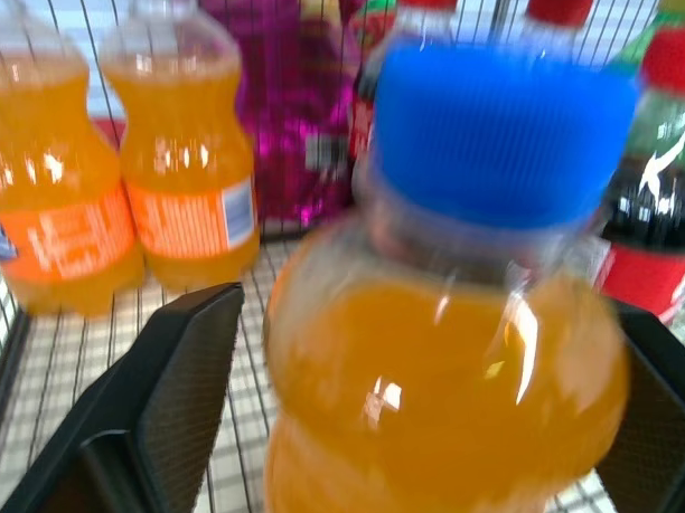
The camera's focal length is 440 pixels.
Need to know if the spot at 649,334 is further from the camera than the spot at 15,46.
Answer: no
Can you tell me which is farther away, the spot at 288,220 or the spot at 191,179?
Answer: spot at 288,220
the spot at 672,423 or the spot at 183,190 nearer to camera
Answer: spot at 672,423
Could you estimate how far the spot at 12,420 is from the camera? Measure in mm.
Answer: 192
